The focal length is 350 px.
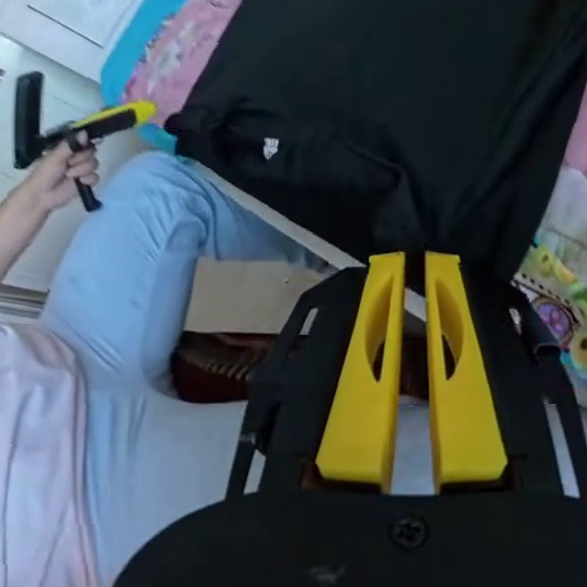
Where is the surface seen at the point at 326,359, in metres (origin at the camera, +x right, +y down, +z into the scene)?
(0.007, 0.016, 0.084)

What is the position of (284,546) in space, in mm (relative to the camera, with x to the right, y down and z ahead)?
(-4, 39, 49)

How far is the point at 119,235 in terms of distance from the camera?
1.514 ft

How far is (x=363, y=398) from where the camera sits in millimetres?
73

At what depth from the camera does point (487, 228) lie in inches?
6.57

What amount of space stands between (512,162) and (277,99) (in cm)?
22.6

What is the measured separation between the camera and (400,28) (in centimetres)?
21.9

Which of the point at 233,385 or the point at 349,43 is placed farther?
the point at 233,385

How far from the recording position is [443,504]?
0.047 meters

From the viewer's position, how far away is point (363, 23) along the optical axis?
24.6cm

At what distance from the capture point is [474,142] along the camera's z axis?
16.9 centimetres

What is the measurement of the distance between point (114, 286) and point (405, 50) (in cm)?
40.8

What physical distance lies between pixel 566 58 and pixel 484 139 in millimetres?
69

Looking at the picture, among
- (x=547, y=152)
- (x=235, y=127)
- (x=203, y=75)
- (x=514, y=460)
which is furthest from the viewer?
(x=203, y=75)

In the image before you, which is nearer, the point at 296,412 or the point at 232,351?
the point at 296,412

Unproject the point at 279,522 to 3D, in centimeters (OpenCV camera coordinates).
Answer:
(-0.5, 3.6, 5.2)

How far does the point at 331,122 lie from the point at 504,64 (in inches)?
5.31

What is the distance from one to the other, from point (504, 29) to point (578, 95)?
77 mm

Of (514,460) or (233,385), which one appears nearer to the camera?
(514,460)

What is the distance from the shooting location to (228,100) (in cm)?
35.3

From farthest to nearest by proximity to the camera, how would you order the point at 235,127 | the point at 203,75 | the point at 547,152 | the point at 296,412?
the point at 203,75 > the point at 235,127 > the point at 547,152 > the point at 296,412

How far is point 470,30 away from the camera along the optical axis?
0.581ft

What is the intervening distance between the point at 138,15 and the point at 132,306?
38.20 inches
